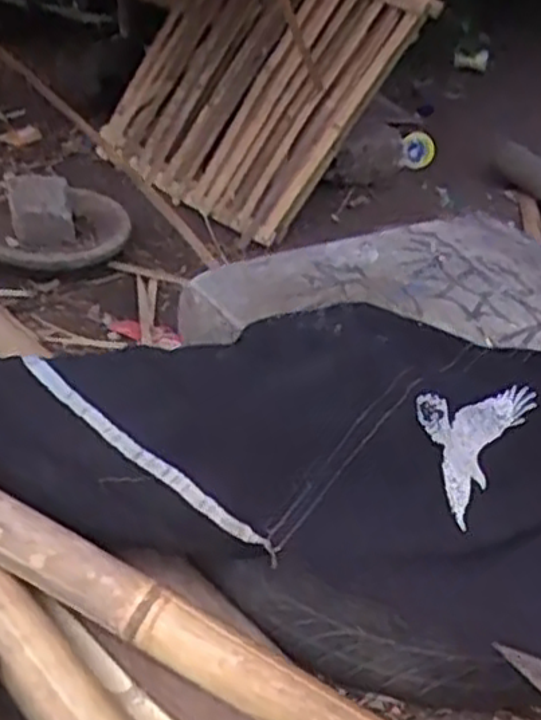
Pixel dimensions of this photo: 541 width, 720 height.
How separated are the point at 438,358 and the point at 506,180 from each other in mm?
1288

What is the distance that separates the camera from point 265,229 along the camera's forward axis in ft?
4.948

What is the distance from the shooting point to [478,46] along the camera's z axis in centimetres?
232.5

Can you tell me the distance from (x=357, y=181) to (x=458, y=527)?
1.228 m

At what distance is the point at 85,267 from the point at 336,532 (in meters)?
0.895

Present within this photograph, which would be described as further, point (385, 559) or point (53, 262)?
point (53, 262)

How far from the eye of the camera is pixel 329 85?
4.872ft

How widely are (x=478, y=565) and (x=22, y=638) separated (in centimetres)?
38.8

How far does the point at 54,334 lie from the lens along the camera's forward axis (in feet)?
4.179

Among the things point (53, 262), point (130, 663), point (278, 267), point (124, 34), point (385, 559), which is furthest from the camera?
point (124, 34)

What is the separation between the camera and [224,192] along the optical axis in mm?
1571

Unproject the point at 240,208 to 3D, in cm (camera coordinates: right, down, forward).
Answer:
(-5.2, -26.7, 155.1)

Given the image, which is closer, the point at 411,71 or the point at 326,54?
the point at 326,54

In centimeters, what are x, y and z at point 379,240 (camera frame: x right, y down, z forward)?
(12.2, -13.4, 98.3)

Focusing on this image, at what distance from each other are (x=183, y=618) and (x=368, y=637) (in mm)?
159

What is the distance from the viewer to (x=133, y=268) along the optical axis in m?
1.411

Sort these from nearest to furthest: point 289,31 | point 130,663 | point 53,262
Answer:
point 130,663 → point 53,262 → point 289,31

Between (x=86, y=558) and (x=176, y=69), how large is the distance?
1153 mm

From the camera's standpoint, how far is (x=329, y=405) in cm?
61.0

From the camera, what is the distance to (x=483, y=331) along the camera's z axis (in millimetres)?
844

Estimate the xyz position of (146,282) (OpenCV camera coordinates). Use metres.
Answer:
(-0.198, -0.124, 1.407)

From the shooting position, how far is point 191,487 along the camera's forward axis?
0.689 m

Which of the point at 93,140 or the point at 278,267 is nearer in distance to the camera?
the point at 278,267
